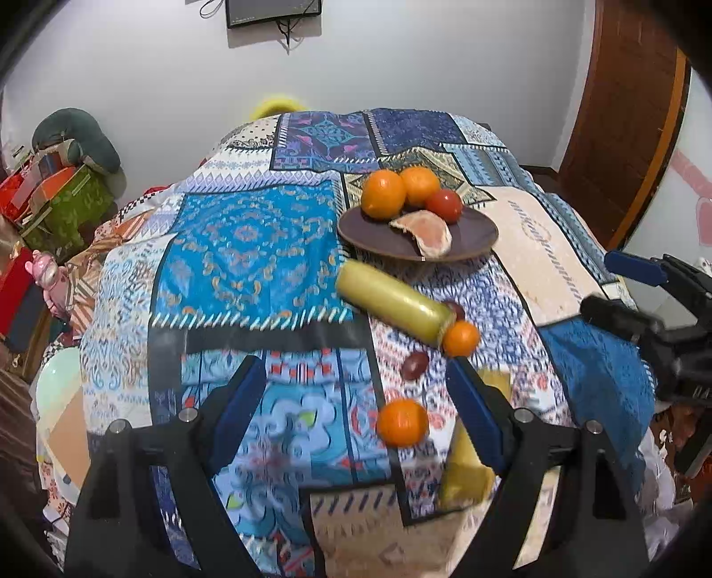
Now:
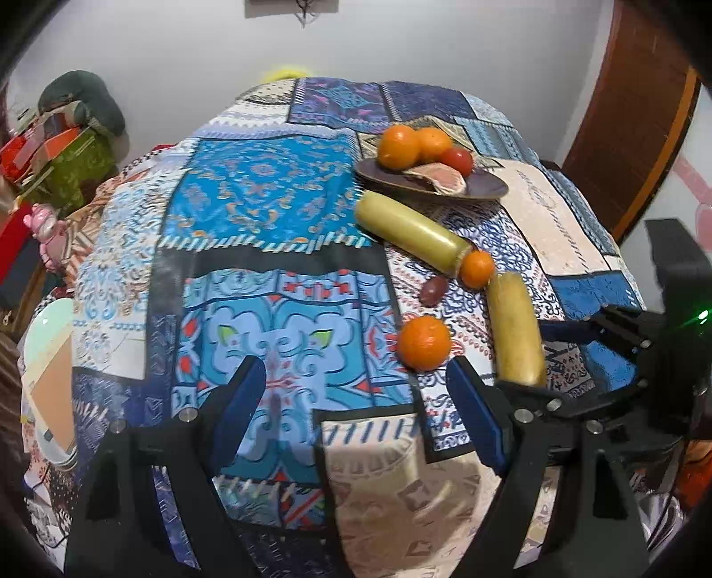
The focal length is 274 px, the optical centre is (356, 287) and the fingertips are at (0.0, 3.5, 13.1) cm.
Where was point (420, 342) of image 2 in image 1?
[397, 425]
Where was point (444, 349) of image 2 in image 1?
[420, 431]
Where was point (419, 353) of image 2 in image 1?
[397, 434]
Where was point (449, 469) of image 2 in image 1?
[425, 532]
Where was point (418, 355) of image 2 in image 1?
[396, 435]
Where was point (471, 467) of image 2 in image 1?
[445, 529]
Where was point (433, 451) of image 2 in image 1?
[410, 518]
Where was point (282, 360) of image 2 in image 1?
[271, 443]
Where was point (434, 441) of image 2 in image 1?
[411, 509]
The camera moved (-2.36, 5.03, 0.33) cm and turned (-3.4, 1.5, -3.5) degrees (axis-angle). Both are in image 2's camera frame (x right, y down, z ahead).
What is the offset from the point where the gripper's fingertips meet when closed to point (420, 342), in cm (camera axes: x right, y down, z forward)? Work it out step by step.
In image 1: (397, 425)
Lens distortion: too large to triangulate
Depth ≈ 16.7 cm
Right of the camera ≈ 4.0 cm
Down from the camera ≈ 3.5 cm
From the fingertips = (right, down, depth) - fingertips = (4.0, 3.5, 16.7) - (0.0, 3.5, 13.1) = (4.0, 0.0, 3.6) cm
If I closed now, would that point be between the fingertips? no
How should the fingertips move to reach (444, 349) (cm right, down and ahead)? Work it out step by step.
In image 1: (420, 431)
Lens distortion: too large to triangulate
Depth ≈ 16.8 cm
Right of the camera ≈ 5.7 cm
Down from the camera ≈ 4.1 cm
From the fingertips = (right, down, depth) - fingertips = (5.7, 4.1, 16.8) - (0.0, 3.5, 13.1) = (5.7, 0.6, 3.7) cm
If I closed now, would that point be between the fingertips? no
